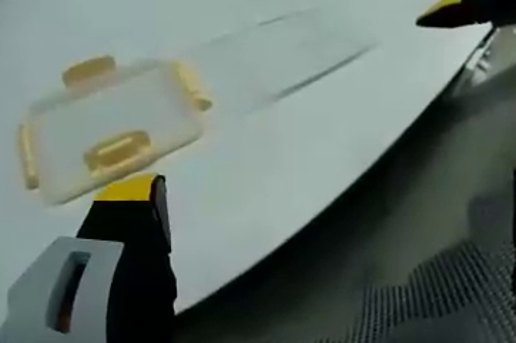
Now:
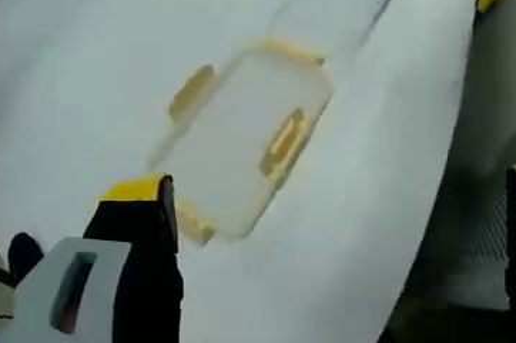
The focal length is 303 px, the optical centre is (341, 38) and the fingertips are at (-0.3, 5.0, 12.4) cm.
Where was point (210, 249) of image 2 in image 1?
[31, 195]
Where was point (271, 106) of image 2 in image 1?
[132, 117]
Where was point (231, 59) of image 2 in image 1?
[140, 63]
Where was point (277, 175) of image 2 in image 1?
[100, 175]
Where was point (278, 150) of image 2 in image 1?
[105, 155]
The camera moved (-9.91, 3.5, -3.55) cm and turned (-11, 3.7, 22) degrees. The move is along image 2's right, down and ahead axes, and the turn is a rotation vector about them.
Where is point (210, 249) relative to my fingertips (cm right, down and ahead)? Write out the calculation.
Match in image 1: (31, 195)
Lens distortion: too large to triangulate
Depth ≈ 16.8 cm
Right of the camera ≈ -9.7 cm
Down from the camera ≈ 15.7 cm
Offset = (right, down, depth) − fingertips = (-9.7, 15.7, 16.8) − (-0.3, 5.0, 12.4) = (-9.4, 10.7, 4.4) cm
Would the fingertips close on that exact spot? no
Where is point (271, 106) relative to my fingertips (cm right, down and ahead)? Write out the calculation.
Match in image 1: (132, 117)
Lens distortion: too large to triangulate
Depth ≈ 26.6 cm
Right of the camera ≈ -6.3 cm
Down from the camera ≈ 6.2 cm
Offset = (right, down, depth) − fingertips = (-6.3, 6.2, 26.6) − (-0.3, 5.0, 12.4) = (-6.0, 1.2, 14.2) cm
Would the fingertips close on that exact spot? no
